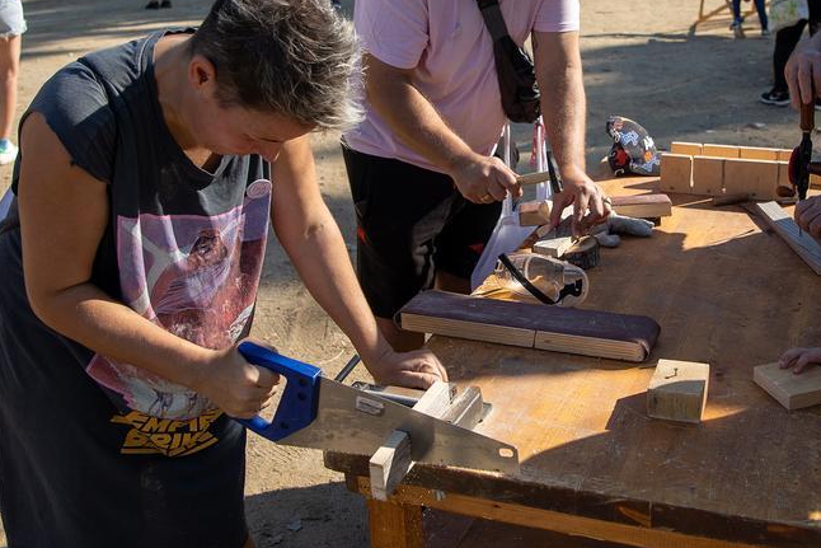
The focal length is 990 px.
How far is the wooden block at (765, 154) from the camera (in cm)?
335.7
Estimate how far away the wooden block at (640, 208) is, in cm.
295.3
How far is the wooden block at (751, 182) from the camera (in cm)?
314.3
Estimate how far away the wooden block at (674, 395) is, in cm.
177.8
